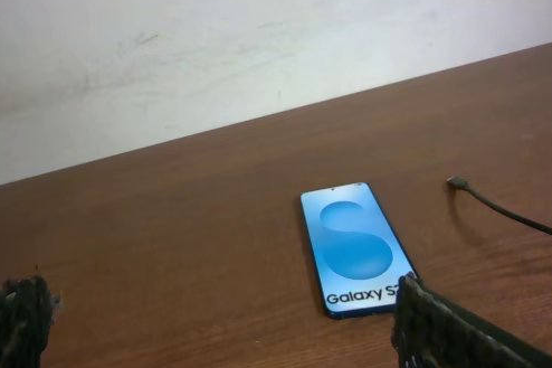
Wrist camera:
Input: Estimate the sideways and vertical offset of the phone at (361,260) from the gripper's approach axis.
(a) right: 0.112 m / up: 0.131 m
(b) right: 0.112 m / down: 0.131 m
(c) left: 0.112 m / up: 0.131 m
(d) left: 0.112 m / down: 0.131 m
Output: b
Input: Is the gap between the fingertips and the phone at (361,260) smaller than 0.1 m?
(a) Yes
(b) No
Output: b
